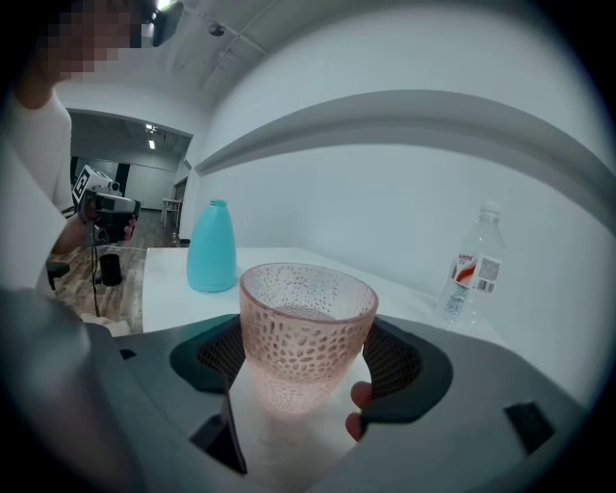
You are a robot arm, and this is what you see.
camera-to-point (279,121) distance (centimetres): 75.3
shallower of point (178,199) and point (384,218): point (384,218)
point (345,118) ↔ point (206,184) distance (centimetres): 223.3
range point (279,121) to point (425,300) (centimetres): 115.8
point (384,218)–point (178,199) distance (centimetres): 473.8
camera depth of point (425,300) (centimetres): 34.2
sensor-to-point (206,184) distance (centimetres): 193.7
